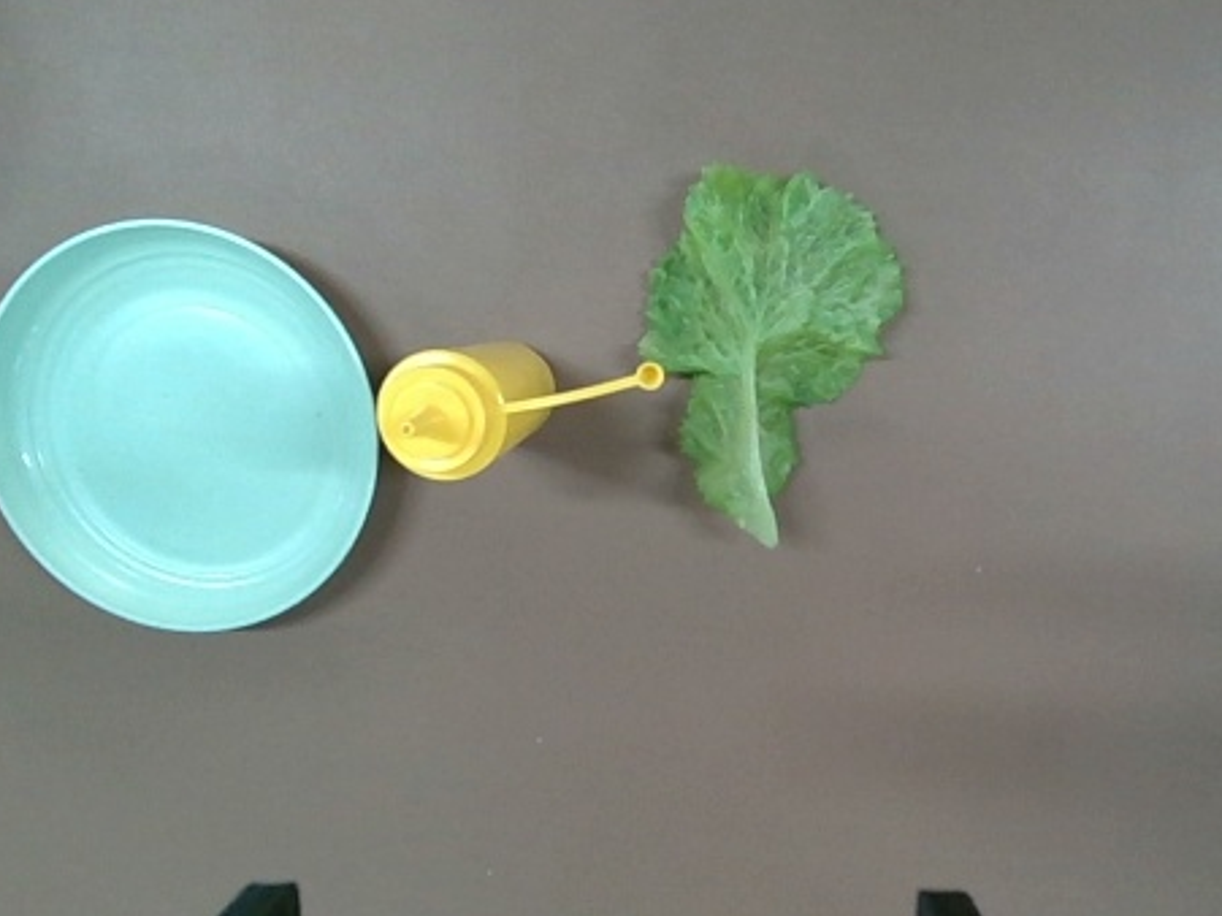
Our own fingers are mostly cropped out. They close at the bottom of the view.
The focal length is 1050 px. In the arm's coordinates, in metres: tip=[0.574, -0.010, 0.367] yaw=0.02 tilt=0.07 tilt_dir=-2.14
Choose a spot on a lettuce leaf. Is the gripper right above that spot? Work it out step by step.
Lettuce leaf: at (778, 283)
Spot straight below the gripper: (688, 520)
Offset right in the picture ≈ 0.044 m
Offset up in the picture ≈ 0.114 m
Picture right, in the arm's axes = (cos(yaw), sin(yaw)) = (cos(0.02), sin(0.02)) = (1.000, 0.020)
Picture up, in the arm's axes = (-sin(yaw), cos(yaw)) = (-0.020, 1.000)
Move = offset right × picture right + offset up × picture up = 0.044 × (1.000, 0.020) + 0.114 × (-0.020, 1.000) = (0.042, 0.115) m
Goal = tip + move = (0.574, -0.010) + (0.042, 0.115) = (0.616, 0.105) m
Length of the move = √(0.042² + 0.115²) = 0.122 m
Lined up (within 0.02 m)? 0.122 ≥ 0.02, so no
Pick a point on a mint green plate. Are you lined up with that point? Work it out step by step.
Mint green plate: at (177, 440)
Spot straight below the gripper: (688, 520)
Offset right in the picture ≈ -0.254 m
Offset up in the picture ≈ 0.044 m
Picture right, in the arm's axes = (cos(yaw), sin(yaw)) = (cos(0.02), sin(0.02)) = (1.000, 0.020)
Picture up, in the arm's axes = (-sin(yaw), cos(yaw)) = (-0.020, 1.000)
Move = offset right × picture right + offset up × picture up = -0.254 × (1.000, 0.020) + 0.044 × (-0.020, 1.000) = (-0.255, 0.039) m
Goal = tip + move = (0.574, -0.010) + (-0.255, 0.039) = (0.319, 0.029) m
Length of the move = √((-0.255)² + 0.039²) = 0.258 m
Lined up (within 0.02 m)? 0.258 ≥ 0.02, so no
